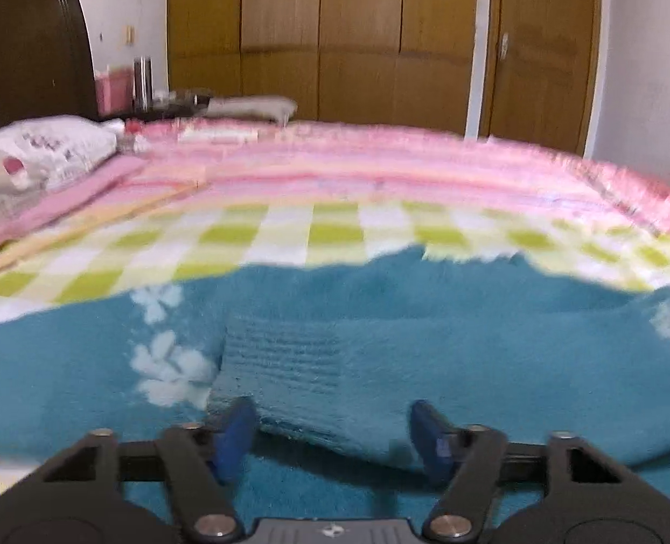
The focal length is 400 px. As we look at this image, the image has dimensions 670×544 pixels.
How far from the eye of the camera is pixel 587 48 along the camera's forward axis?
220.0 cm

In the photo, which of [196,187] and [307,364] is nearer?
[307,364]

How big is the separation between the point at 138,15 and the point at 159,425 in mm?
2092

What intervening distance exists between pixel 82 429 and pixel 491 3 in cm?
299.4

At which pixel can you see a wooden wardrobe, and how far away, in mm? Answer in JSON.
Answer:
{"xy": [323, 30], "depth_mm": 1847}

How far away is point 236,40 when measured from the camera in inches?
73.39

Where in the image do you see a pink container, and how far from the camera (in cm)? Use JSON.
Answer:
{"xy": [111, 90], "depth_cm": 115.8}

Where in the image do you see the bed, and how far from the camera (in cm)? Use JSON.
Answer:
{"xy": [328, 229], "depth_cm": 43.1}

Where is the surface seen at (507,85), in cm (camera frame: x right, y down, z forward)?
(119.6, -133.5, 241.0)

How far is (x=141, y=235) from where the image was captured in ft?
1.391

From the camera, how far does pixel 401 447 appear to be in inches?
6.18

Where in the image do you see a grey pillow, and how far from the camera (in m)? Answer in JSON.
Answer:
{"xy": [6, 165], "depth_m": 0.420}

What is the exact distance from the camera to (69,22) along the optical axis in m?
0.889

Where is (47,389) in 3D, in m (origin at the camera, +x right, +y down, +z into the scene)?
(-0.168, 0.064, 0.182)

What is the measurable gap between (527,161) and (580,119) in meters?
2.333

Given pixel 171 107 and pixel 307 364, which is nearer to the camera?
pixel 307 364

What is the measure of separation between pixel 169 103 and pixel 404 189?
3.828 feet

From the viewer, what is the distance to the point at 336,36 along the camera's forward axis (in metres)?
1.867

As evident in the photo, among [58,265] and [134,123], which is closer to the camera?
[58,265]

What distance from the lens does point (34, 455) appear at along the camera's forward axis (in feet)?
0.494

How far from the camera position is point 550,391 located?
0.184 m
